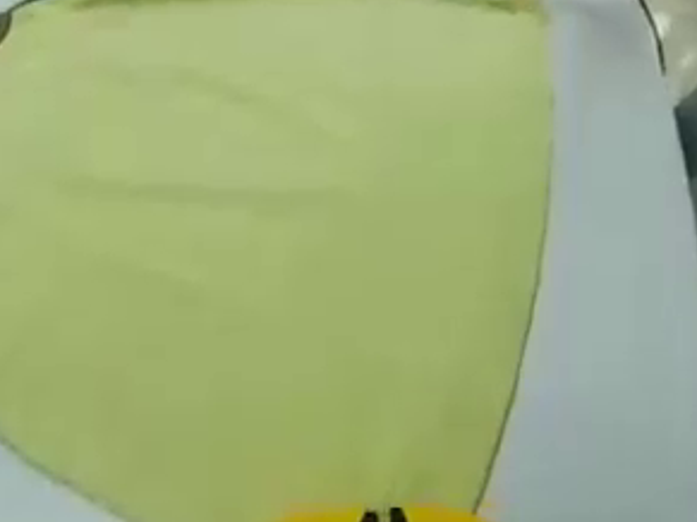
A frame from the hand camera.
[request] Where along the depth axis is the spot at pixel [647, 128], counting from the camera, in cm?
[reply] 23.6 centimeters
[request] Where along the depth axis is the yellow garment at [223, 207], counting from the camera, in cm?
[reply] 18.7 centimeters
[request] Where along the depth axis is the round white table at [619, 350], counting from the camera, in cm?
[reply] 15.2 centimeters
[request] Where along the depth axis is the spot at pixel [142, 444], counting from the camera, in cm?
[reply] 13.0 centimeters
